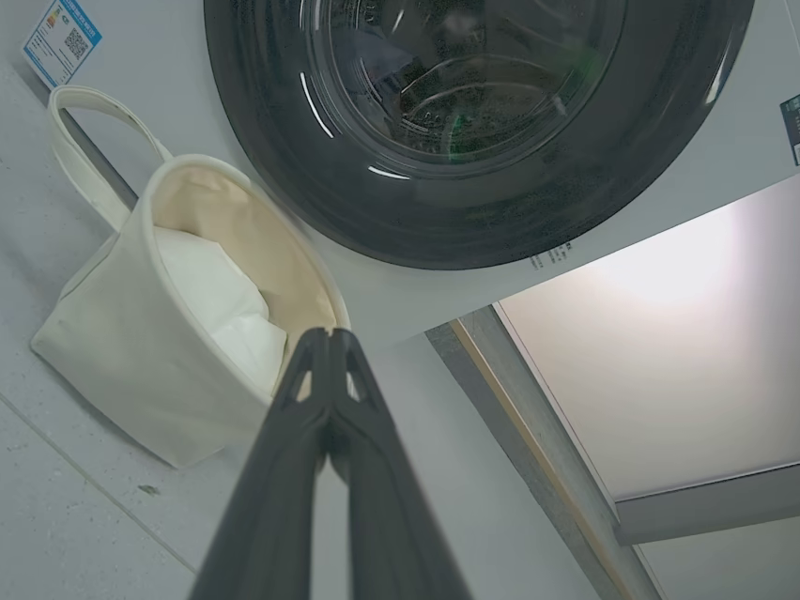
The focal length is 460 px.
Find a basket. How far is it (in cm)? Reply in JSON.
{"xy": [137, 358], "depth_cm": 44.0}
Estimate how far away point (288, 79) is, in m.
0.505
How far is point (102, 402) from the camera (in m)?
0.499
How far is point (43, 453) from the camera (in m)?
0.468
